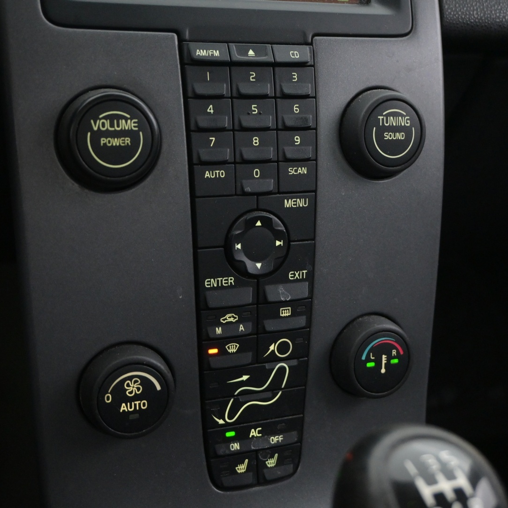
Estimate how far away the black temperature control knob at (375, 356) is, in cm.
38.8
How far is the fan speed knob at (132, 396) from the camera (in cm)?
34.3
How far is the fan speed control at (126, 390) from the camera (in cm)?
34.3
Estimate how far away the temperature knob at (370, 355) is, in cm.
38.8
